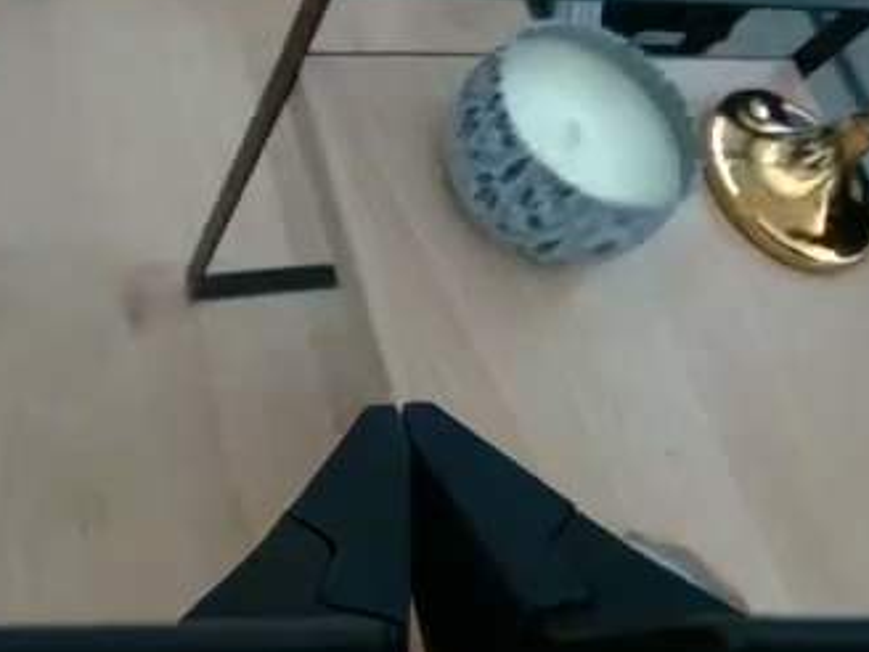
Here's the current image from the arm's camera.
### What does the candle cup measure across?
Around 0.059 metres

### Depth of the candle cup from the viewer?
Around 0.204 metres

